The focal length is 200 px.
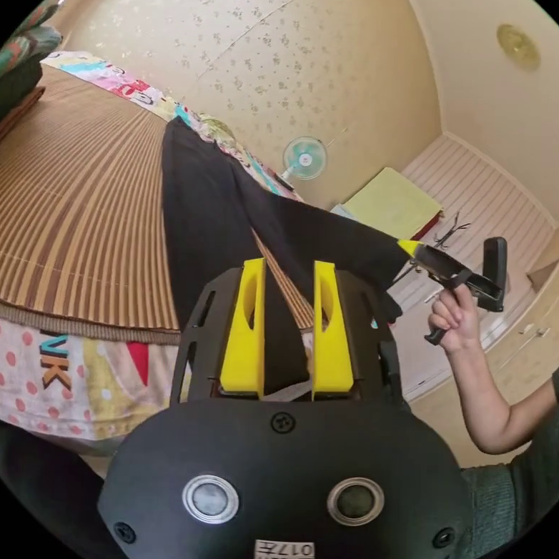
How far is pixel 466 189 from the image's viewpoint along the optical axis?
1.942 m

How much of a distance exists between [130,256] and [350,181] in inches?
114.99

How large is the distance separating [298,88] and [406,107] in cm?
164.2

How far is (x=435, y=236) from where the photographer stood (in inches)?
87.07

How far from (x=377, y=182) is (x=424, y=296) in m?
1.763

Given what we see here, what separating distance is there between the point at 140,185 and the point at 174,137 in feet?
1.279

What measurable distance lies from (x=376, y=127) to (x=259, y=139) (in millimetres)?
1540

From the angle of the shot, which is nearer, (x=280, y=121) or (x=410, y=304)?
(x=280, y=121)

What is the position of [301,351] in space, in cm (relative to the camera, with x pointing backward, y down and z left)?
(-35.7, 13.2, -3.9)

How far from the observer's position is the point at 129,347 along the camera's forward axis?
0.510 ft

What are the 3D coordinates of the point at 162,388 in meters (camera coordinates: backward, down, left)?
(-0.165, 0.108, 0.116)

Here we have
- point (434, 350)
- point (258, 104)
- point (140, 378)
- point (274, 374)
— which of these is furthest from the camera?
point (434, 350)

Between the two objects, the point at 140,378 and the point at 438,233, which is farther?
the point at 438,233

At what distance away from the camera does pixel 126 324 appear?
162mm

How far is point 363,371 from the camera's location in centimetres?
6.6

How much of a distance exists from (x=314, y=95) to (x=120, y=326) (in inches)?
89.11

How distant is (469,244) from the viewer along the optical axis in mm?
1909

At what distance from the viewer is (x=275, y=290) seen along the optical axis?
15.89 inches

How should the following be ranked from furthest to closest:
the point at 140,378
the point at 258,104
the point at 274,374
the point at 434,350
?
the point at 434,350, the point at 258,104, the point at 274,374, the point at 140,378

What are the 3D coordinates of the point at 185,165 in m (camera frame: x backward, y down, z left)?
(-0.474, -0.312, 0.268)

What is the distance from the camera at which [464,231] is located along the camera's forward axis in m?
1.960

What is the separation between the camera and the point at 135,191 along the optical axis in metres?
0.287
